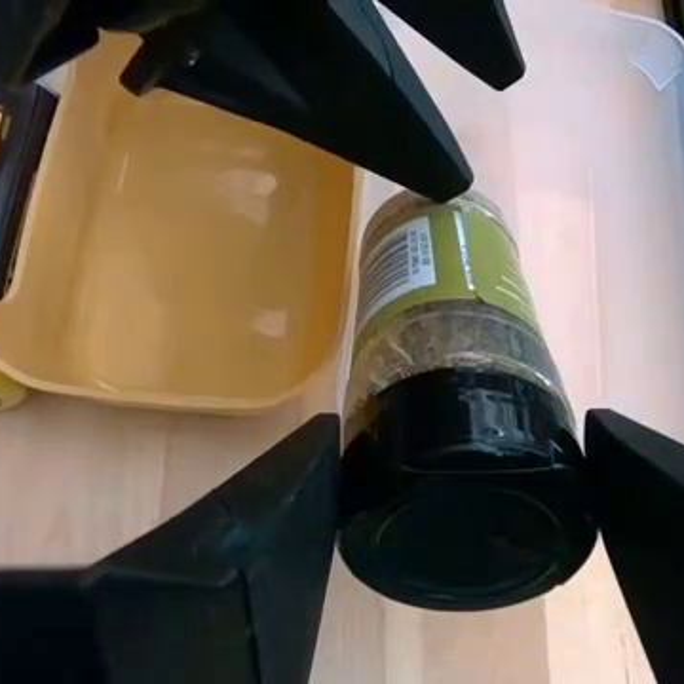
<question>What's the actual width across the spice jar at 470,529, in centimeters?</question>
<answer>Around 3.8 centimeters, I'd say.</answer>
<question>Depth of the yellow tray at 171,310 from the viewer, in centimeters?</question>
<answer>Its depth is about 23.5 centimeters.</answer>
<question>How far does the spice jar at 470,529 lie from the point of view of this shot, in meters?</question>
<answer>Its depth is about 0.094 meters.</answer>
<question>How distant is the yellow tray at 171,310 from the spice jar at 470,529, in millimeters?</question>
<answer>The distance is about 176 millimeters.</answer>
